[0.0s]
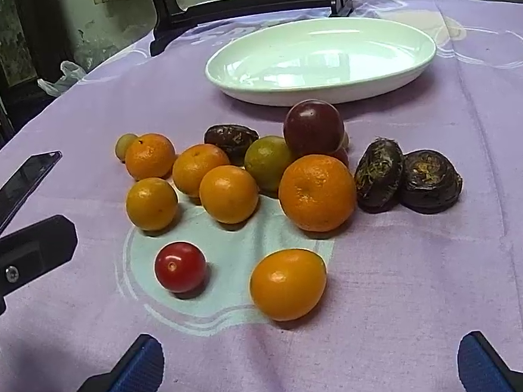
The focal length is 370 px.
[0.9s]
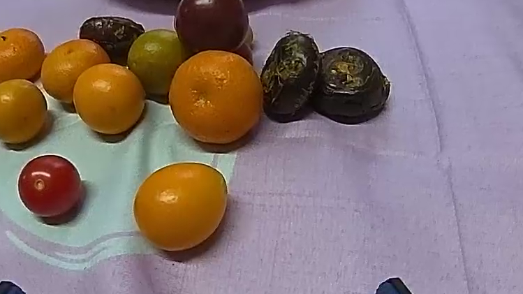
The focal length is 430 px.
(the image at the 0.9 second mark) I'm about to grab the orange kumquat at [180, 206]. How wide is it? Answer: 3.7 centimetres
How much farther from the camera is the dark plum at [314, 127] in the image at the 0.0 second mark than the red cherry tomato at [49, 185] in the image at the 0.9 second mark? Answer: 3.3 centimetres
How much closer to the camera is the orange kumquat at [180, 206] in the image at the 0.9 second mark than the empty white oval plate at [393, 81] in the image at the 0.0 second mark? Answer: 13.6 centimetres
